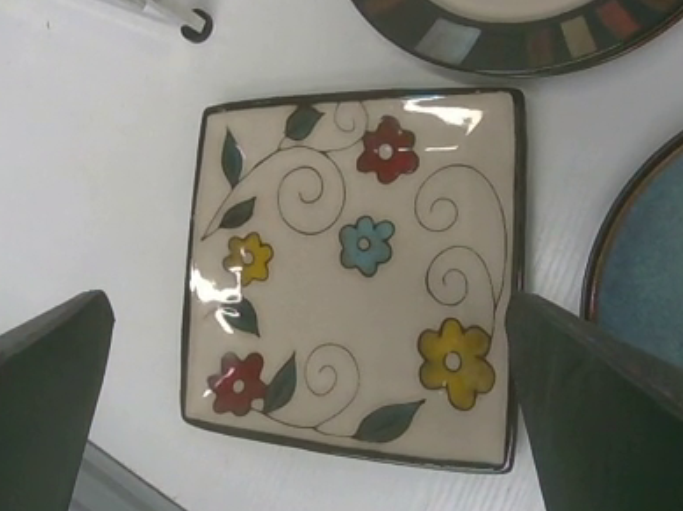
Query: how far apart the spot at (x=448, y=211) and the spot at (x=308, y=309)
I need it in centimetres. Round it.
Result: approximately 11 centimetres
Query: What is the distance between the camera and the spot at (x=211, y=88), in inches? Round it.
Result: approximately 19 inches
